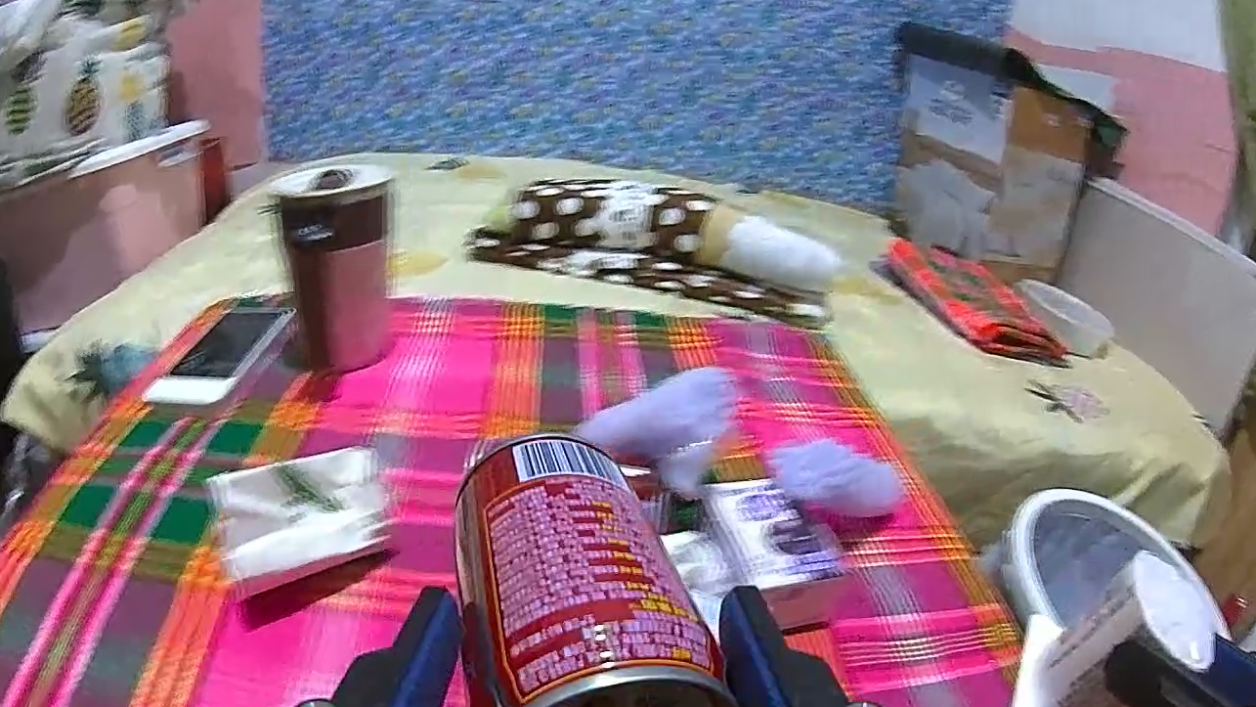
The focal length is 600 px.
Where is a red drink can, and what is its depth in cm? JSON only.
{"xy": [585, 612], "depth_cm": 9.3}
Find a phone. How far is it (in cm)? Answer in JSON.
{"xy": [224, 353], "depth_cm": 38.8}
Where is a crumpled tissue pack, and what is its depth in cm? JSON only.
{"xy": [297, 519], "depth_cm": 24.1}
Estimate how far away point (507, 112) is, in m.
1.274
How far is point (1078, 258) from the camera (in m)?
1.057
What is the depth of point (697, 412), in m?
0.255
